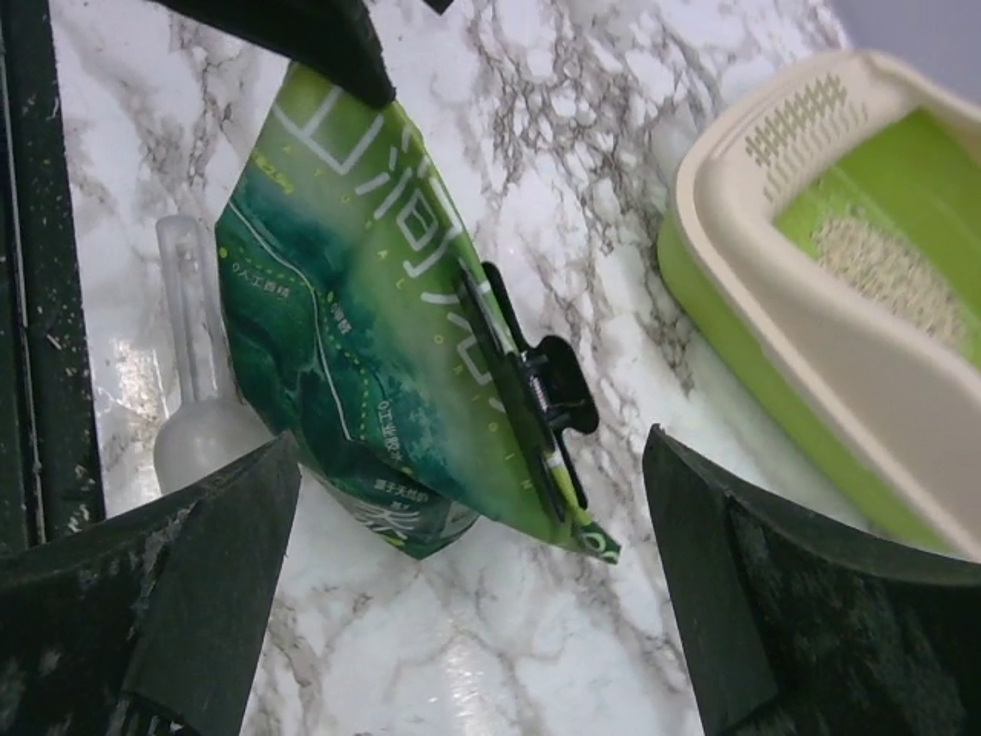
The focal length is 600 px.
Do you know how far the fingertips are from the green printed bag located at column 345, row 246? Use a full sentence.
Measured at the fingertips, my distance to the green printed bag is 123 mm.
Test item: indicate whether the litter box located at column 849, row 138 is located left or right of the gripper. Use a full sentence.
Aligning the TCP with the litter box requires a shift to the right.
Given the gripper's current pointing direction, how far ahead of the fingertips is the litter box? Use a full sentence.
The axial distance from the jaws to the litter box is 334 mm.
